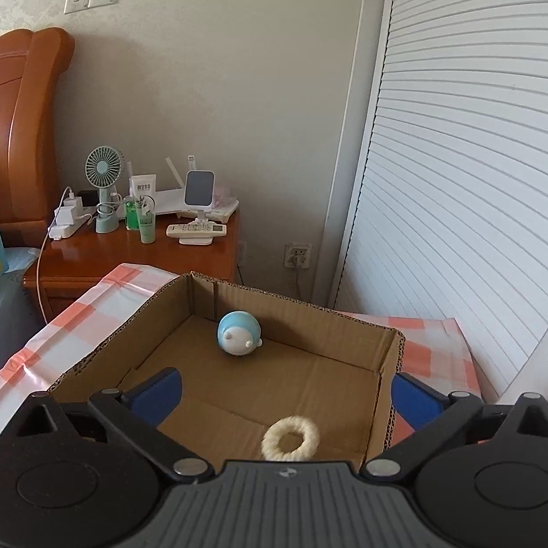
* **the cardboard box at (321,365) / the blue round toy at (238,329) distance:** 101 mm
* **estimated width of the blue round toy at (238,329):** 45 mm
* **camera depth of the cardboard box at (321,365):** 357 mm
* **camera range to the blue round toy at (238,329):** 330 mm
